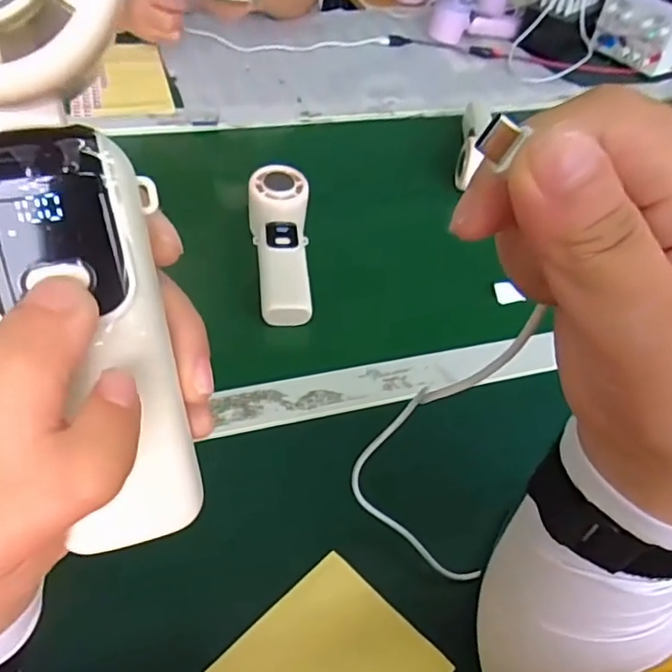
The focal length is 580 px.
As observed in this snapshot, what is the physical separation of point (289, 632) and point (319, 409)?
0.173 m

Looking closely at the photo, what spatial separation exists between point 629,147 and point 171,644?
1.478 feet

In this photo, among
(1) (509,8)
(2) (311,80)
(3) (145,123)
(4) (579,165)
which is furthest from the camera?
(1) (509,8)

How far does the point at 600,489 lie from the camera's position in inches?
7.73

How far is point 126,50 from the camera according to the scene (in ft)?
2.754

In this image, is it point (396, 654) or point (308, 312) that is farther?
point (308, 312)

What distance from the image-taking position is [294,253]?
0.529 metres

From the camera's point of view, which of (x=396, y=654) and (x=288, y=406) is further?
(x=288, y=406)

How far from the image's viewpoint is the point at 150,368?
14.4 centimetres

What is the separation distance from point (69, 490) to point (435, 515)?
0.290 meters

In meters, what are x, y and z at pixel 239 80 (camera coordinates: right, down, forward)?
(-0.128, -0.328, 0.789)

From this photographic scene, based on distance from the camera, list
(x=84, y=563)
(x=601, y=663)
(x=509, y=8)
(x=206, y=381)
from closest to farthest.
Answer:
(x=206, y=381)
(x=601, y=663)
(x=84, y=563)
(x=509, y=8)

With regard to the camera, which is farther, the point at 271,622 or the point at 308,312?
the point at 308,312

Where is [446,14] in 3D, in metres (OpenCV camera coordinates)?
(0.170, -0.496, 0.966)

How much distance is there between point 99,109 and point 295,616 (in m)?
0.655

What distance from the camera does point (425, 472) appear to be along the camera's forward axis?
364 mm

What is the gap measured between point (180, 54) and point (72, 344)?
0.823m

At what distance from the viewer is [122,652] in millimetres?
409

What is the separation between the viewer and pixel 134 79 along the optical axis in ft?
2.592

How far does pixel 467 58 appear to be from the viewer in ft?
3.119

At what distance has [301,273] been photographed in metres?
0.522

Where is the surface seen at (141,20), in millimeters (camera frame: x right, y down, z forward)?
(-244, -388, 757)

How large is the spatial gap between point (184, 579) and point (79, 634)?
0.084m
